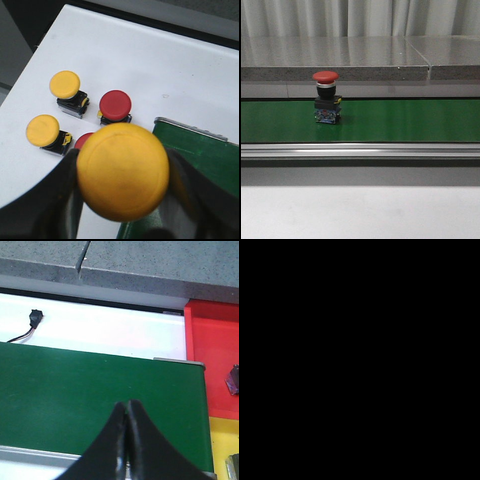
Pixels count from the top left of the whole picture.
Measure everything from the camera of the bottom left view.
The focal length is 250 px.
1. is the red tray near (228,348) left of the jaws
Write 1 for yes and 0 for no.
0
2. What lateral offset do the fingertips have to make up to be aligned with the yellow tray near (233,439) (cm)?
right by 15.8 centimetres
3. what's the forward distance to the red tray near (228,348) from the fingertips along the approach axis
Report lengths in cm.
36.2 centimetres
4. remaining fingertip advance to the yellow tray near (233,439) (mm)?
212 millimetres
